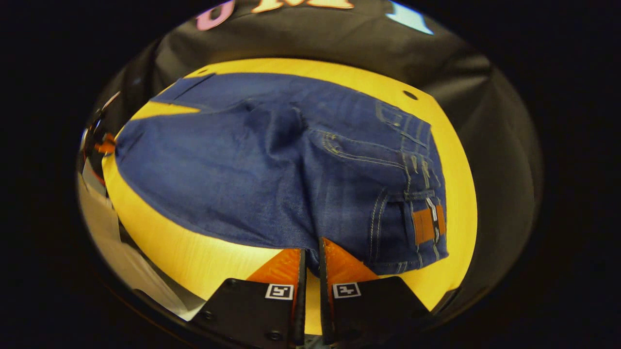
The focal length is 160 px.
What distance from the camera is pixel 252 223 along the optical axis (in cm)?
13.9

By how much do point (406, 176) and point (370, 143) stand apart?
70 millimetres

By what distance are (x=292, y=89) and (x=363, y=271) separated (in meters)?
0.327

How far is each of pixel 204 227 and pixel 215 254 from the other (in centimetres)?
3.5

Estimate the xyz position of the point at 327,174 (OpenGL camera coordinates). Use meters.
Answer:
(0.020, 0.006, -0.171)

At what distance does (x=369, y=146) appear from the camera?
0.635 ft

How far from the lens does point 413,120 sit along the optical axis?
23.8cm

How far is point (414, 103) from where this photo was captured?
0.323 m

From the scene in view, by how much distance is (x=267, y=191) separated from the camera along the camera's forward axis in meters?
0.156

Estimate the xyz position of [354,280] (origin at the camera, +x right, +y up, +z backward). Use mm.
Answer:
(26, -66, -69)

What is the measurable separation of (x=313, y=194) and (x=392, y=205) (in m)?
0.091

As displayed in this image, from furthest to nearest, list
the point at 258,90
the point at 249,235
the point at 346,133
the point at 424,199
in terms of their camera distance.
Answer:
the point at 258,90 → the point at 346,133 → the point at 424,199 → the point at 249,235

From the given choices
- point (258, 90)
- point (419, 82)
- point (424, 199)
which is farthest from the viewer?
point (419, 82)

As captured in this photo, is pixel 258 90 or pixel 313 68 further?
pixel 313 68

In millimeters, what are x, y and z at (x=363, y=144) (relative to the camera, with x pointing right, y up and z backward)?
(72, 52, -194)

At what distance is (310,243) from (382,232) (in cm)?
7.6

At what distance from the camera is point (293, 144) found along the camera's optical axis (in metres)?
0.188

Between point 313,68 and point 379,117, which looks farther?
point 313,68

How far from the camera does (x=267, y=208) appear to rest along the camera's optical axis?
0.147m

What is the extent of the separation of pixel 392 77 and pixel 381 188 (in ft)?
1.914

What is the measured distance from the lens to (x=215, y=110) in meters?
0.221

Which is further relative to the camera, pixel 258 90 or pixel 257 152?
pixel 258 90

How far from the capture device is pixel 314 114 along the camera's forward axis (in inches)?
8.76
